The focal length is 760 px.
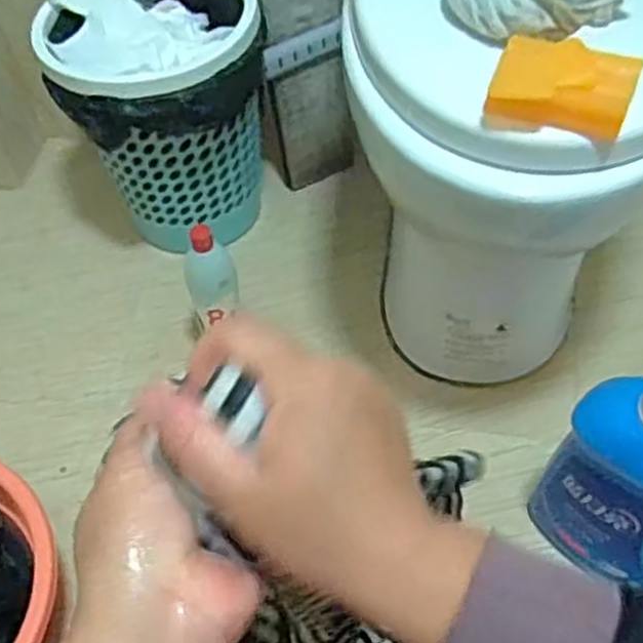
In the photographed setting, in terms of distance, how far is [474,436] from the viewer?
0.924 meters

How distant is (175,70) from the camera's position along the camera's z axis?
0.913 metres

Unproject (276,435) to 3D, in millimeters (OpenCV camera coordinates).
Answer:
(-16, 42, 272)

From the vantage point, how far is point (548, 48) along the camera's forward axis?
0.603 m

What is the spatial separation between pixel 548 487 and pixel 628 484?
109mm

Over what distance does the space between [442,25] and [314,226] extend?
47.3cm

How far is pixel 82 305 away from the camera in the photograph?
1054mm

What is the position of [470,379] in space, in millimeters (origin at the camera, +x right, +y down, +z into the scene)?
(184, 76, 945)

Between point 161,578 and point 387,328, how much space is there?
77.9 centimetres

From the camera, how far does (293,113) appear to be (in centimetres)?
112.2

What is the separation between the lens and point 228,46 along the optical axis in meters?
0.937

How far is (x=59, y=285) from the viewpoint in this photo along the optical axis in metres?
1.083

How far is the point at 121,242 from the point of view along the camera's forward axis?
3.662 ft

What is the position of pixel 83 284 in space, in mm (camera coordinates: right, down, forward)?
(-332, -46, 1078)

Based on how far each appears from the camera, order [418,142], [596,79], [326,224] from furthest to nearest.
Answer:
[326,224] → [418,142] → [596,79]

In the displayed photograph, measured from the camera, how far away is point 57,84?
90.7 cm

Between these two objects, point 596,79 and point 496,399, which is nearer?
point 596,79

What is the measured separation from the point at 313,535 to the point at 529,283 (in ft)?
2.349

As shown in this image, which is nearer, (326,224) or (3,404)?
(3,404)

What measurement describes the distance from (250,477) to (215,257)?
2.087 ft

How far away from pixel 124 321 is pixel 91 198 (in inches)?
10.01

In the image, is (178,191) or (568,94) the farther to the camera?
(178,191)

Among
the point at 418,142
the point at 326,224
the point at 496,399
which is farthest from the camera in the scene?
the point at 326,224
